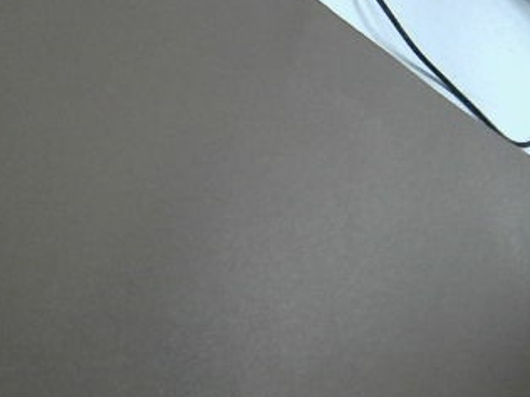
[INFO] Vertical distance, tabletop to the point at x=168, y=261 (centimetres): 0.0
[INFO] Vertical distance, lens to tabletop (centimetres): 18.6
